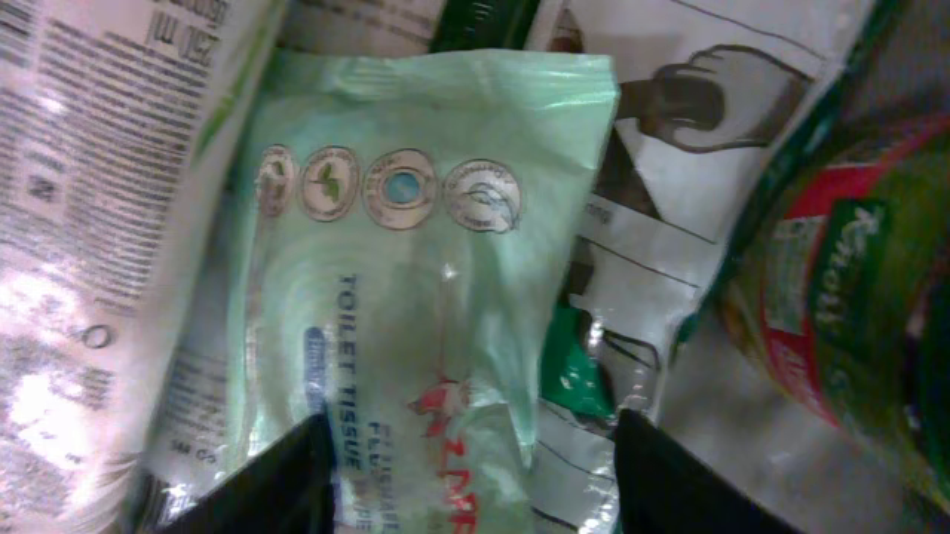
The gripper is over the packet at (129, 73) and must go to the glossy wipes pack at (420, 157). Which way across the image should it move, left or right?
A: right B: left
A

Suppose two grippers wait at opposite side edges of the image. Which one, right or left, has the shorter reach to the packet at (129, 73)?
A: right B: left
B

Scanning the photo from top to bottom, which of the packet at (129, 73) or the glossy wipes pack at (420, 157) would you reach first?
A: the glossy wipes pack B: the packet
B

